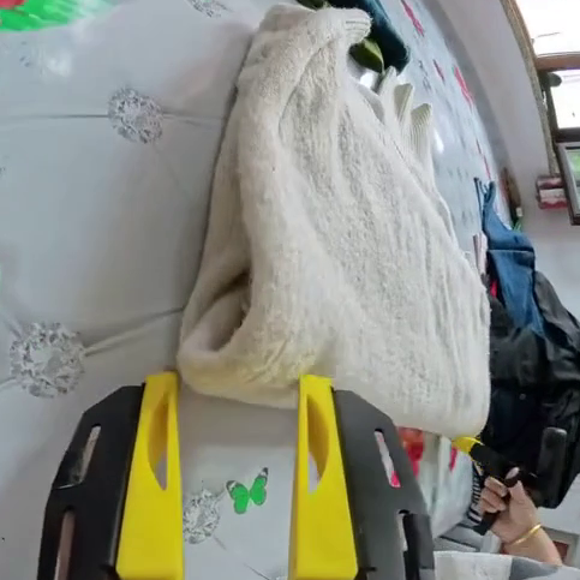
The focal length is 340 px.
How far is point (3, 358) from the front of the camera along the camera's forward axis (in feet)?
0.318

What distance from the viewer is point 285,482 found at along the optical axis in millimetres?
198

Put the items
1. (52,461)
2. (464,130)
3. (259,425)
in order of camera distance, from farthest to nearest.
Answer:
(464,130)
(259,425)
(52,461)

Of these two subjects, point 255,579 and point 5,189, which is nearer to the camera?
point 5,189

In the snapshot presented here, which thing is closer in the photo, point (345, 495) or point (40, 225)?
point (345, 495)

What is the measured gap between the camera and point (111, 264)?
0.139 m

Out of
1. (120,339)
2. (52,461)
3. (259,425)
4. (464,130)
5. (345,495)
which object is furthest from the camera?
(464,130)

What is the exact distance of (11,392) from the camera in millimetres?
97

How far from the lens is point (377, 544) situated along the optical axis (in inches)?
2.29

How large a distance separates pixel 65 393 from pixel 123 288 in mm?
53

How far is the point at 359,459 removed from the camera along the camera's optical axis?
0.268 feet

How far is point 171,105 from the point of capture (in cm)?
17.4

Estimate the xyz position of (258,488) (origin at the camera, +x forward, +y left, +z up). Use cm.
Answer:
(18.2, 1.7, -12.1)

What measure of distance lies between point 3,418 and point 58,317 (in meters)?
0.047

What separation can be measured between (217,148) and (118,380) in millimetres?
144

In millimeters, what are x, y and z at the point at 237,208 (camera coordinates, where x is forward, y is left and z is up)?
(171, 26, 42)

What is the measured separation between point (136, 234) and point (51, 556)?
0.136 m

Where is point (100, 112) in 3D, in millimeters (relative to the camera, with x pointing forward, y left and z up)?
(141, 87, 93)

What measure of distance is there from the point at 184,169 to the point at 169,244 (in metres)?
0.045

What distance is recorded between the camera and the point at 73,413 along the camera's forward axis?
11.4cm

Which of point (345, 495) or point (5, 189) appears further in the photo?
point (5, 189)

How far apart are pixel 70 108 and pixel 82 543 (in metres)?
0.174

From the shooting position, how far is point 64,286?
4.77 inches
